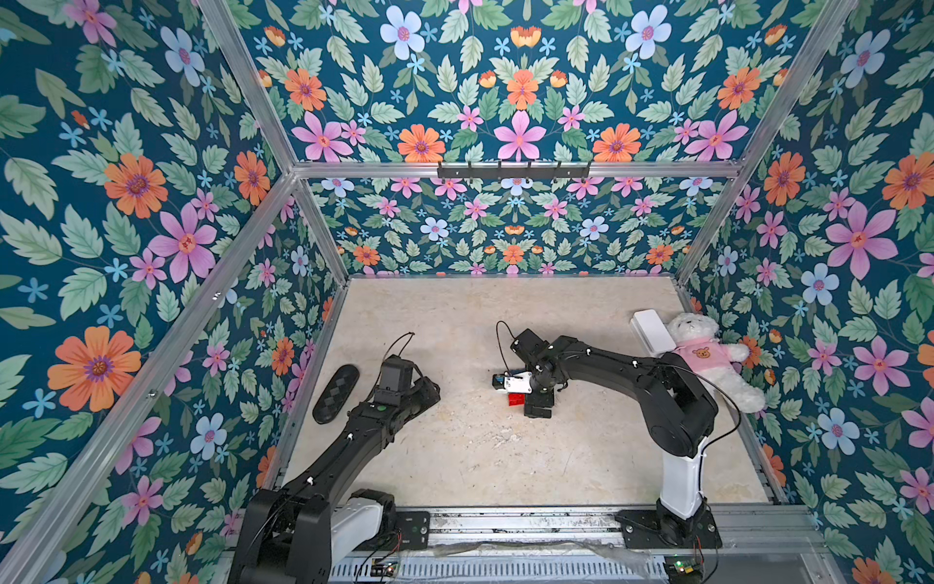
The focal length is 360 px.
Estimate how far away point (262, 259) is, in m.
0.868
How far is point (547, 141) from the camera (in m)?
0.902
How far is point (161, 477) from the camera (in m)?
0.609
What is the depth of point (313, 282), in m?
1.097
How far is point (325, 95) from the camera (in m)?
0.814
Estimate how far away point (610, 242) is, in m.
1.162
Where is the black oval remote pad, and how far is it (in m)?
(344, 382), 0.942 m
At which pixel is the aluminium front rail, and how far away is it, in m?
(478, 534), 0.761 m
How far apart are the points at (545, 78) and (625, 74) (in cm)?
17.8
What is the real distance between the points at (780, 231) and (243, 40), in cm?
126.3
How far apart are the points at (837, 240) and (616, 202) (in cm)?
50.2
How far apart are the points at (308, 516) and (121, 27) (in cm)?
76.5
